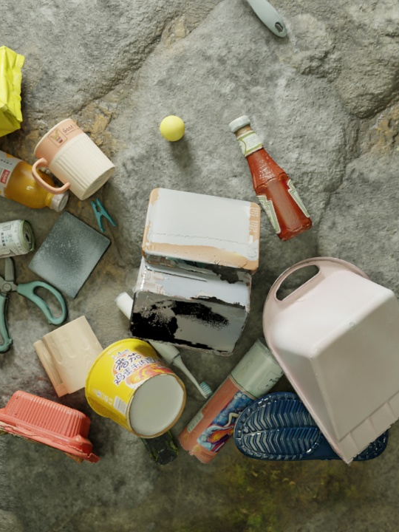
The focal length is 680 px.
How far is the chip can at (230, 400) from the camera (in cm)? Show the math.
Opposite edges: (272, 354), (190, 454)
Real size across the line of sight: about 21.0 cm
Apparent size = sqrt((272 - 190)^2 + (454 - 354)^2) = 129 px
Depth = focal length * real size / apparent size = 680 * 21.0 / 129 = 110.7 cm
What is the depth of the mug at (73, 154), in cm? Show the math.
Opposite edges: (43, 136), (95, 192)
Real size across the line of sight: about 12.2 cm
Apparent size = sqrt((95 - 43)^2 + (192 - 136)^2) = 76 px
Depth = focal length * real size / apparent size = 680 * 12.2 / 76 = 109.2 cm
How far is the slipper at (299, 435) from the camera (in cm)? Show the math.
Opposite edges: (233, 431), (388, 432)
Real size across the line of sight: about 24.8 cm
Apparent size = sqrt((388 - 233)^2 + (432 - 431)^2) = 155 px
Depth = focal length * real size / apparent size = 680 * 24.8 / 155 = 108.8 cm
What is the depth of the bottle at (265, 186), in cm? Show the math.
Opposite edges: (236, 118), (297, 235)
Real size across the line of sight: about 20.8 cm
Apparent size = sqrt((297 - 236)^2 + (235 - 118)^2) = 132 px
Depth = focal length * real size / apparent size = 680 * 20.8 / 132 = 107.2 cm
